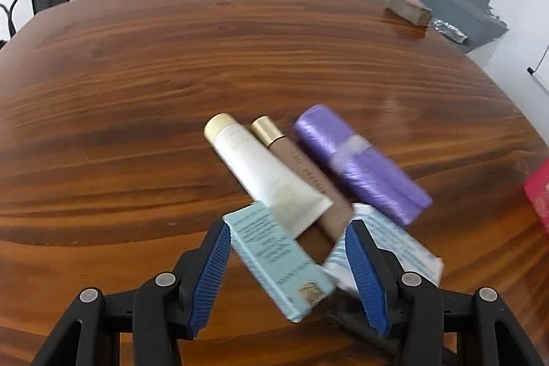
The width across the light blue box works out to 0.028 m.
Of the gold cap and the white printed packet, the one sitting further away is the gold cap.
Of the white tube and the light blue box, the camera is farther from the white tube.
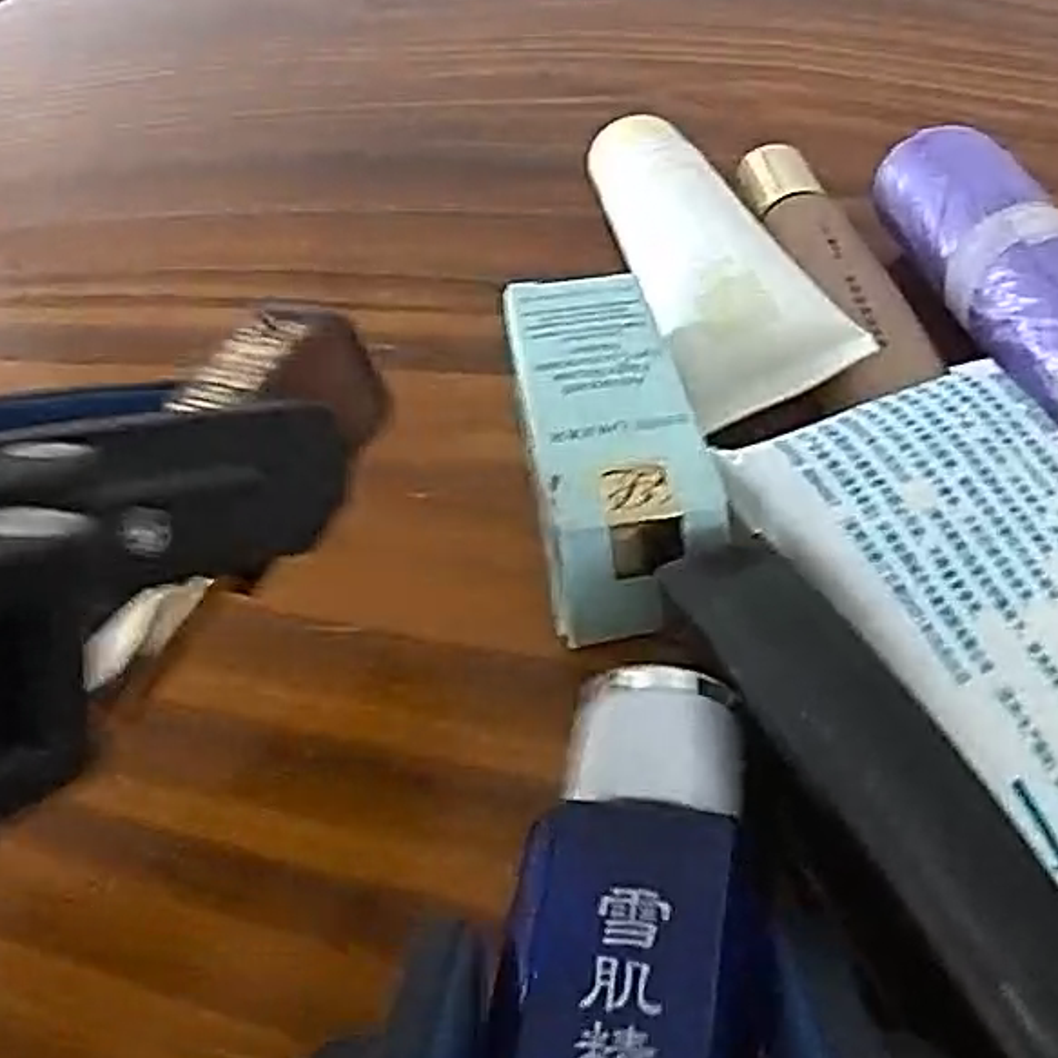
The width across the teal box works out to 0.025 m.
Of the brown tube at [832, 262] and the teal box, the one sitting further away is the brown tube.
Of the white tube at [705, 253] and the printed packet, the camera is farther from the white tube.
